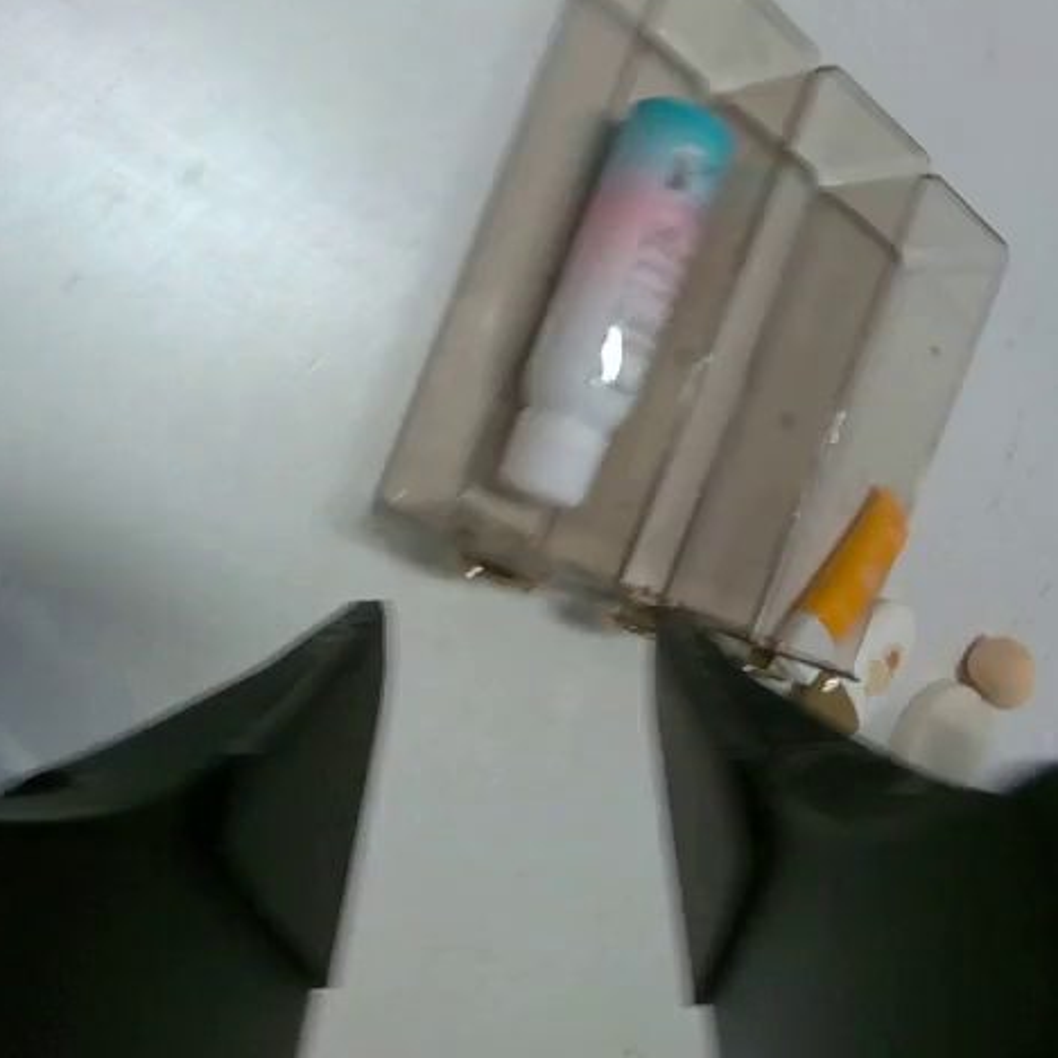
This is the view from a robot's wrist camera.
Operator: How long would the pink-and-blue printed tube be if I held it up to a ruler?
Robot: roughly 159 mm
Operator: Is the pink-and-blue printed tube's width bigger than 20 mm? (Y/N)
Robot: Y
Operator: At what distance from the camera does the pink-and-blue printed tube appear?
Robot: roughly 324 mm
